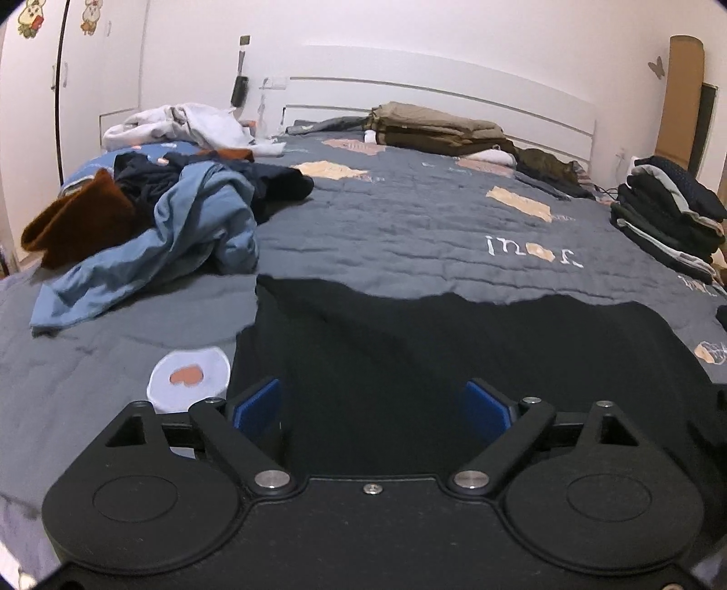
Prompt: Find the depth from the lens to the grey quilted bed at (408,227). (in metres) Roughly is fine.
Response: 0.55 m

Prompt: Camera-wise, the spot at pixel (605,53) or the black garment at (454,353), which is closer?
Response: the black garment at (454,353)

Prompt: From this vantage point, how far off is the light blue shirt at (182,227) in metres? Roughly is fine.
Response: 0.30 m

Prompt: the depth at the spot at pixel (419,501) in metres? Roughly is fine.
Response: 0.05 m

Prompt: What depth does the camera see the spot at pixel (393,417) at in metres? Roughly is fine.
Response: 0.20 m

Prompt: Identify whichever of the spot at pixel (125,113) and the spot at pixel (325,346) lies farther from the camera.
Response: the spot at pixel (125,113)

